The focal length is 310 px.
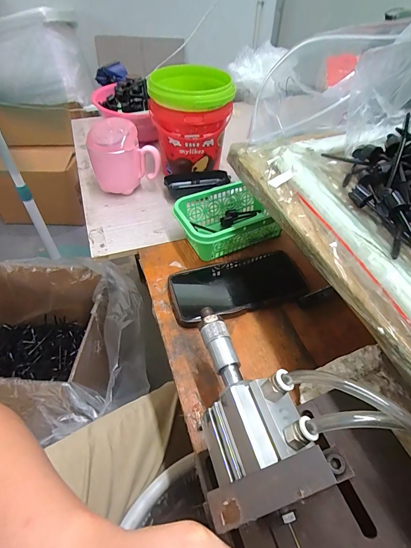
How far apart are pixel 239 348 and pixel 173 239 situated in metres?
0.203

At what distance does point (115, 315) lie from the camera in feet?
2.154

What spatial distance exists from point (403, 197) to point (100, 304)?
2.021ft

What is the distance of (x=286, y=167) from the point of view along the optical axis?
12.13 inches

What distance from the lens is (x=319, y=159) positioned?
322 millimetres

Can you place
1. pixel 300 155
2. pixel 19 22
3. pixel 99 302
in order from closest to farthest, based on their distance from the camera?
pixel 300 155
pixel 99 302
pixel 19 22

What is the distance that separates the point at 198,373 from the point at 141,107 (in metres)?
0.526

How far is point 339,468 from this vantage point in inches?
7.94

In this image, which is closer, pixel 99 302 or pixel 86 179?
pixel 86 179

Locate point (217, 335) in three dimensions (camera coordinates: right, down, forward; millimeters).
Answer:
(10, 53, 263)

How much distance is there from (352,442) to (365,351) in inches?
3.23

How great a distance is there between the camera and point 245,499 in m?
0.168

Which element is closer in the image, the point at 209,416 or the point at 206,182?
the point at 209,416

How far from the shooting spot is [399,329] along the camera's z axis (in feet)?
0.623

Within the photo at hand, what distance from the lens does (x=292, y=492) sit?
16.4cm

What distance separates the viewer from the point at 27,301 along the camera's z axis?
2.848 ft

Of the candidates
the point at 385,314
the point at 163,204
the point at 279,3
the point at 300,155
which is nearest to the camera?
the point at 385,314

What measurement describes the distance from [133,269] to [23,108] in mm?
798

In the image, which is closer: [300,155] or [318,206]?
[318,206]

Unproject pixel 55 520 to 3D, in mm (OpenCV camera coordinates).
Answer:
(-81, 133, 165)

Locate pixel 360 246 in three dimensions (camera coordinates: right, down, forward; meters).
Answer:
(0.114, -0.020, 0.225)

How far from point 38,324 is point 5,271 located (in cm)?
22.3

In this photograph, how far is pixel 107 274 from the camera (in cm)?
74.4
